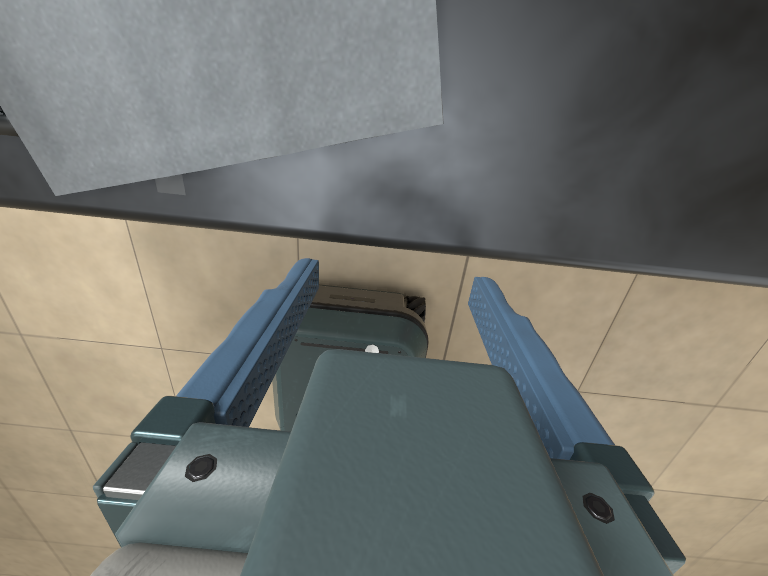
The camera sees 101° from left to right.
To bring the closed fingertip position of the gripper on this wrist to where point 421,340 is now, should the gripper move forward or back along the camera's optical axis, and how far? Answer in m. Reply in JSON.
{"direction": "forward", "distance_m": 0.745}

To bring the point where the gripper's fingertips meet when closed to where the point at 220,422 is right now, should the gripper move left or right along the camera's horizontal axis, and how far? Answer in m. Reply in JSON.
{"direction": "left", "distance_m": 0.046}

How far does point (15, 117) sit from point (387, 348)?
779mm

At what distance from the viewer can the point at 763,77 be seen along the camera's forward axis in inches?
5.74

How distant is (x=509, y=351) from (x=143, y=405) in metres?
1.759

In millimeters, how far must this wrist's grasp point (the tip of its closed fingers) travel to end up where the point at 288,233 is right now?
74

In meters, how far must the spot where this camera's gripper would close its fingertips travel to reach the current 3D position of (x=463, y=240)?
0.051

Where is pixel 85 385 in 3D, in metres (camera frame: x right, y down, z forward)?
(-1.275, 0.416, 1.349)

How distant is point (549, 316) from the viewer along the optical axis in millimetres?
1102

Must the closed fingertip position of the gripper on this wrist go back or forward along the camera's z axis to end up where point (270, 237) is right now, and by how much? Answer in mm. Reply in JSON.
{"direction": "forward", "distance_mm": 845}

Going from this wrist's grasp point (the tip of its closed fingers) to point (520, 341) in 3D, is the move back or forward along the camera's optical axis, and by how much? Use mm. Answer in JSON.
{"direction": "back", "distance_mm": 55}

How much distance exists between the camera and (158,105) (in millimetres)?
158

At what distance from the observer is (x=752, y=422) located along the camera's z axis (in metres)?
1.286

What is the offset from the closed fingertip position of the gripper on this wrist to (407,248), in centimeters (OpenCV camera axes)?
(0.9, -2.1, 2.6)

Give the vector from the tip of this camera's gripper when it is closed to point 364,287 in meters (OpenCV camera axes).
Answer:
(-0.073, 0.001, 0.912)

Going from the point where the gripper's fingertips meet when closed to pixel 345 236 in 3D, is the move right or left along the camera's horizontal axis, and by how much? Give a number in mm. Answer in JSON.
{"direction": "left", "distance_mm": 29}

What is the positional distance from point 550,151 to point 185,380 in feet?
5.033

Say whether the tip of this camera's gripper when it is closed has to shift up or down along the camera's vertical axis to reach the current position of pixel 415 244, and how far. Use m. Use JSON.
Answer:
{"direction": "up", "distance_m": 0.023}

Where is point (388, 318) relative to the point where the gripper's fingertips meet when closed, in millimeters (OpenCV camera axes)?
(7, 90, 729)

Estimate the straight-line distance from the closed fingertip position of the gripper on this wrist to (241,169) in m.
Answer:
0.105
